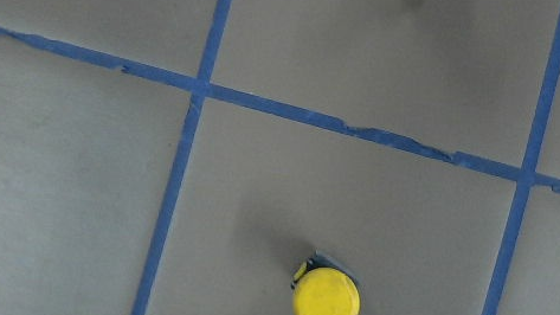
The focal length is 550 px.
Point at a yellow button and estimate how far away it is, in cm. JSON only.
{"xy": [326, 297], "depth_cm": 30.9}
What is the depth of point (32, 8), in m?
0.399
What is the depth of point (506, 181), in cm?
38.2
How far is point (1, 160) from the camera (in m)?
0.399
